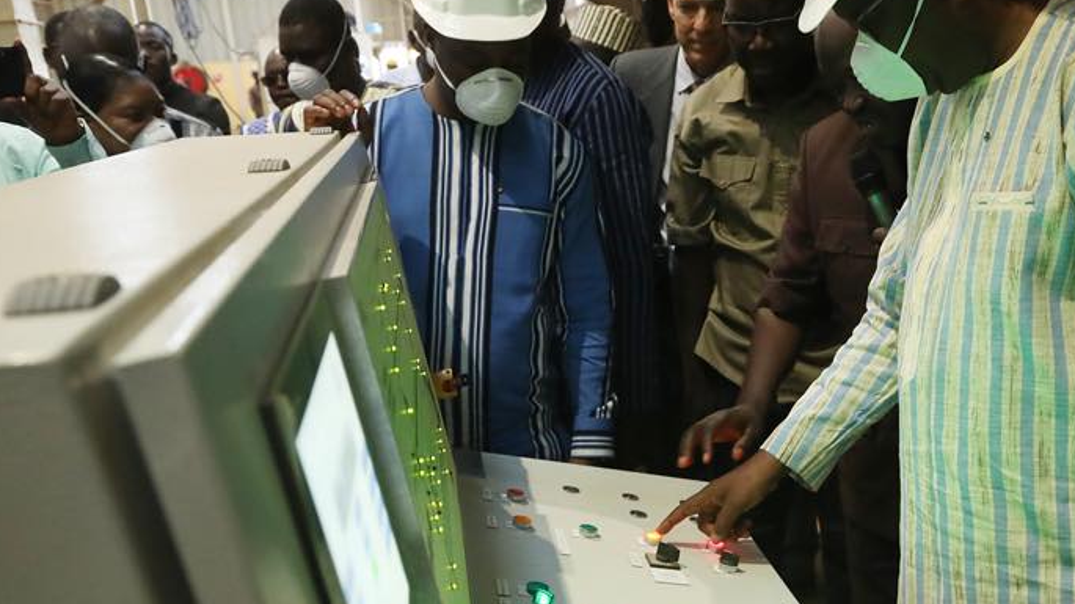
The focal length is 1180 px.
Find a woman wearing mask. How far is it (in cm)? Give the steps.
Position in the image: (118, 104)
Edge pixels: (74, 60), (160, 143)
Apparent size = sqrt((160 - 74)^2 + (143 - 60)^2) = 120 px
Real size: about 29.0 cm
Depth = focal length * real size / apparent size = 1180 * 29.0 / 120 = 285.2 cm
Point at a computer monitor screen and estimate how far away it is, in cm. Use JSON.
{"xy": [358, 538], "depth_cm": 78.3}
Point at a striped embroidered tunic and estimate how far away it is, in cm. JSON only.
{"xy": [1055, 405], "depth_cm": 133.6}
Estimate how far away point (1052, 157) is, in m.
1.292
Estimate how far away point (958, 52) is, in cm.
139.8
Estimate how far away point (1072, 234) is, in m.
1.294
